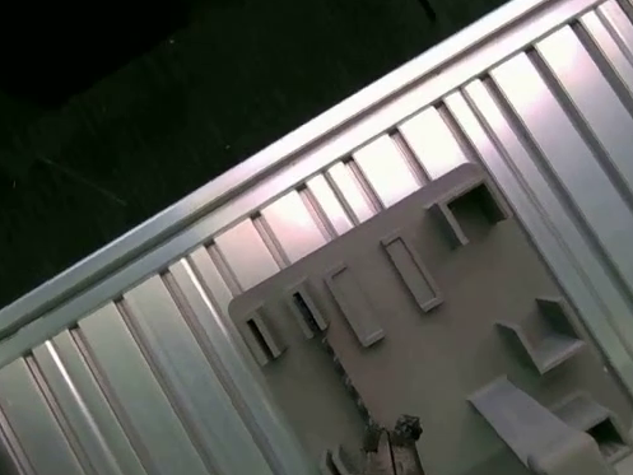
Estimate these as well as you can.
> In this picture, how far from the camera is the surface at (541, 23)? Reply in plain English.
0.366 meters or so.
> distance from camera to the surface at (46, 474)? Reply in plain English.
Maybe 0.369 meters.
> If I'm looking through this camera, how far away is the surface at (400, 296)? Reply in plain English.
Maybe 0.357 meters.
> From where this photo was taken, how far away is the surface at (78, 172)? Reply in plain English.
It's 1.179 meters away.
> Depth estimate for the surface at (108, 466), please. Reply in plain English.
Approximately 0.368 meters.
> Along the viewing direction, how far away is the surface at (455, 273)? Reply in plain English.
The depth is 0.356 meters.
